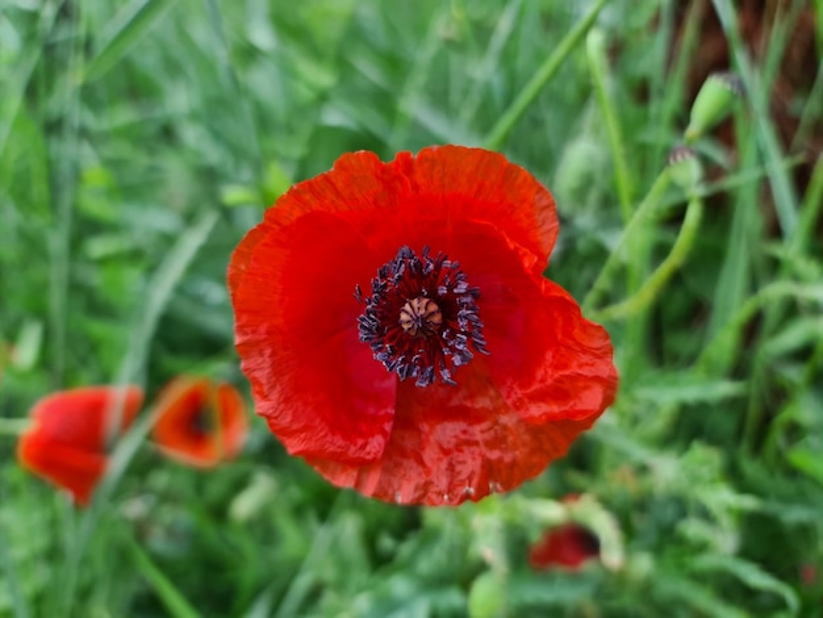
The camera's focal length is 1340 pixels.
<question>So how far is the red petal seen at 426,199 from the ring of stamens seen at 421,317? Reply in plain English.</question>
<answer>Taking depth into account, the red petal seen at 426,199 and the ring of stamens seen at 421,317 are 31 mm apart.</answer>
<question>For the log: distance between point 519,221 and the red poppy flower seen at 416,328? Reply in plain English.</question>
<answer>As the crow flies, point 519,221 to the red poppy flower seen at 416,328 is 37 mm.</answer>
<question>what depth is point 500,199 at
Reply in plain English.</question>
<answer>Point 500,199 sits 240 mm from the camera.</answer>
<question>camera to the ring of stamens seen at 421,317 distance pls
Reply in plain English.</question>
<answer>In this image, the depth of the ring of stamens seen at 421,317 is roughly 266 mm.</answer>
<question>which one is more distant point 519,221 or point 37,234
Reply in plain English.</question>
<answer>Measured from the camera, the farther of point 519,221 and point 37,234 is point 37,234.</answer>
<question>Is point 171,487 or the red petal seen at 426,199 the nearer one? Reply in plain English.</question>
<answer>Comparing point 171,487 and the red petal seen at 426,199, the smaller distance from the camera belongs to the red petal seen at 426,199.</answer>
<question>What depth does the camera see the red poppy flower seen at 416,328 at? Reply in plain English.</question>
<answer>The red poppy flower seen at 416,328 appears at a camera distance of 267 mm.</answer>
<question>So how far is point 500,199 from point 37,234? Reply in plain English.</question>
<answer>From point 500,199 to point 37,234 it is 200 mm.</answer>
